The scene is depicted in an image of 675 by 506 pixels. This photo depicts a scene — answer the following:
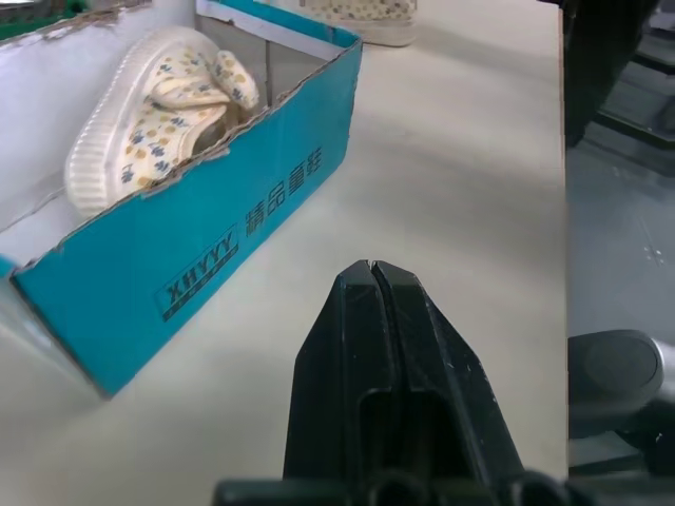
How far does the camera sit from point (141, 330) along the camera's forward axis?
17.6 centimetres

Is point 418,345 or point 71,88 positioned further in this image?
point 71,88

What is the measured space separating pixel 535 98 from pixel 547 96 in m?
0.017

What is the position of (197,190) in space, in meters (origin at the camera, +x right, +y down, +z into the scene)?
(-0.056, -0.026, 0.167)

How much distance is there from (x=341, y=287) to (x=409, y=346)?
0.059 feet

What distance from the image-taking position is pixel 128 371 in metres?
0.179

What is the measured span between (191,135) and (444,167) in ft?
0.608

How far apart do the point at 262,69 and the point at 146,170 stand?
13.1cm

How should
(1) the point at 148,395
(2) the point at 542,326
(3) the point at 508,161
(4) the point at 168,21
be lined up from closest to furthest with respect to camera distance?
(1) the point at 148,395, (2) the point at 542,326, (4) the point at 168,21, (3) the point at 508,161

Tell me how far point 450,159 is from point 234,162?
0.192 meters

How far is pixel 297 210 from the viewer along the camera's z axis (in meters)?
0.266

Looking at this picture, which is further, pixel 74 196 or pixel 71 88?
pixel 71 88

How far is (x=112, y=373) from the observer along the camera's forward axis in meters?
0.170

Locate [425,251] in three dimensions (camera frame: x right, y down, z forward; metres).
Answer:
(0.053, -0.002, 0.252)

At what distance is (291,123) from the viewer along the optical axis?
211 mm

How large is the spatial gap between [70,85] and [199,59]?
0.073 metres

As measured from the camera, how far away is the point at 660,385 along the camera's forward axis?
11.75 inches

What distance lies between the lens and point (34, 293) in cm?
12.1

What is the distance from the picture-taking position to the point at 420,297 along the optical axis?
0.076m

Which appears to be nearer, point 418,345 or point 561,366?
point 418,345

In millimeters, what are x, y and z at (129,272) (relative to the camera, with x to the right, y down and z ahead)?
(-77, 7, 153)

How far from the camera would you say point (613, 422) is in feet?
1.036

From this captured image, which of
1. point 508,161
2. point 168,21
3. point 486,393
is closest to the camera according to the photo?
point 486,393
